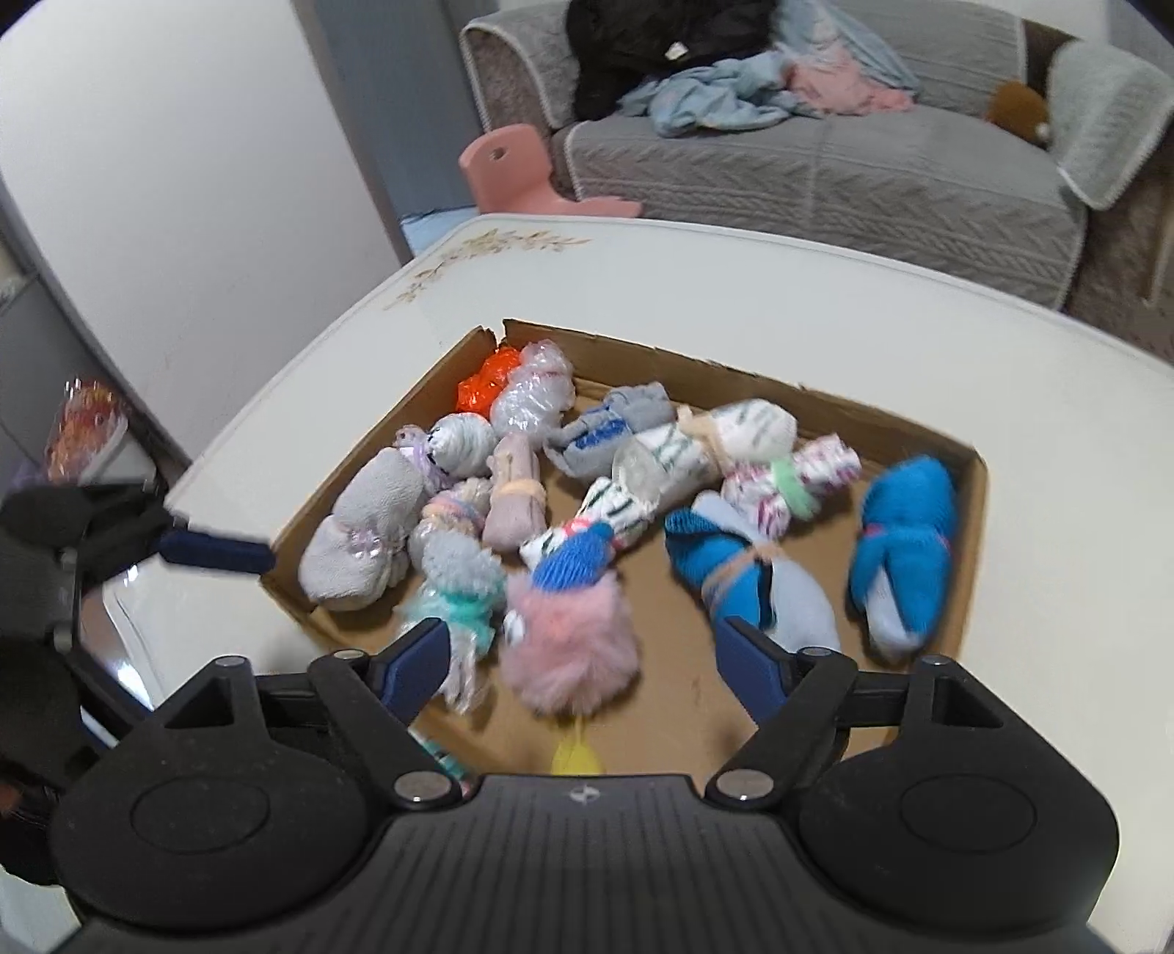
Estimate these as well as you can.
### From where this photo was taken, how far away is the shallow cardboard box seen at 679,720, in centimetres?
21.9cm

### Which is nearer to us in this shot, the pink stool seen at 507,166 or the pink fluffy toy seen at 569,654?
the pink fluffy toy

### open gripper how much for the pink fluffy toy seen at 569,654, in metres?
0.052m

